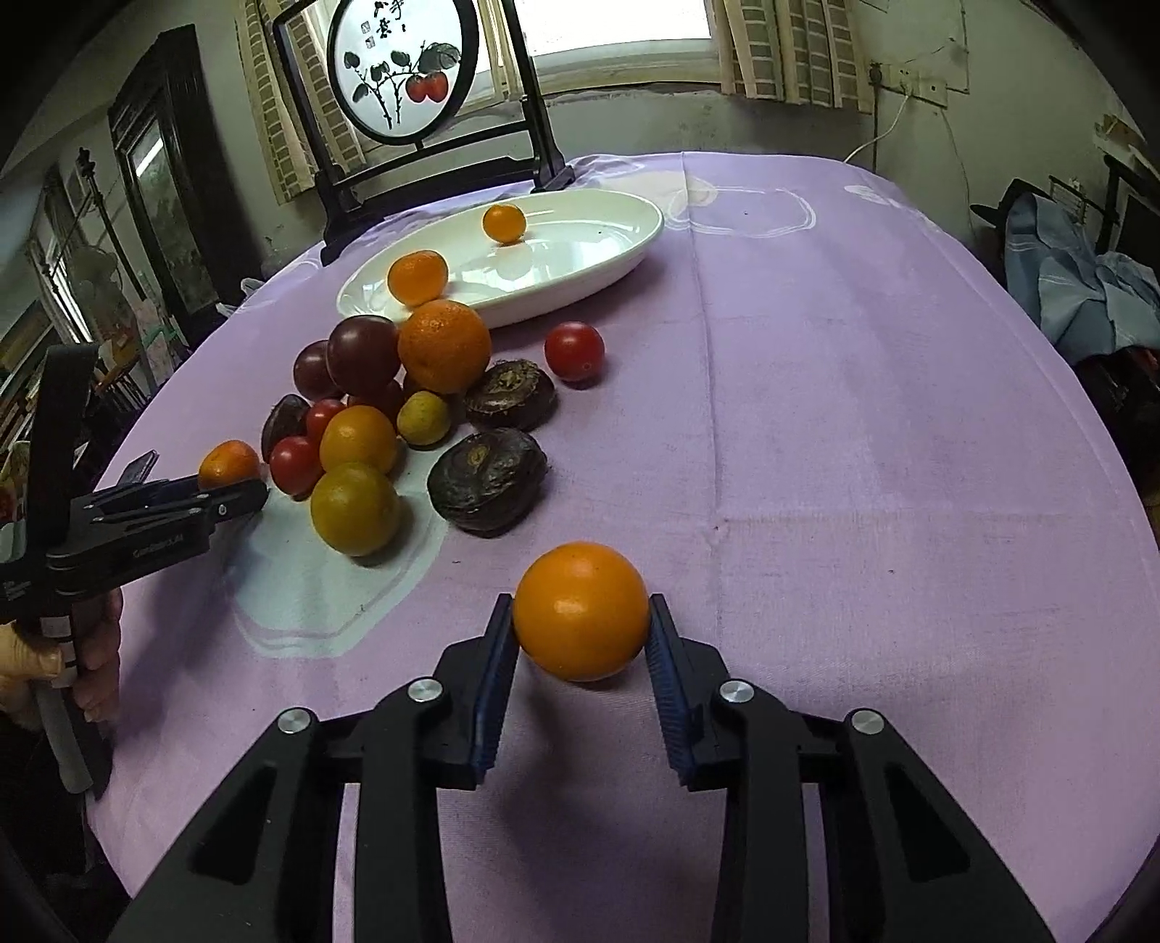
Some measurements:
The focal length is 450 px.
proximity winner the white plate @ (586, 240) vs the yellow fruit @ (356, 508) ... yellow fruit
the orange @ (581, 600) width across (mm) ... 33
point-to-point distance the white plate @ (586, 240)–the orange @ (581, 600) (mm) ... 325
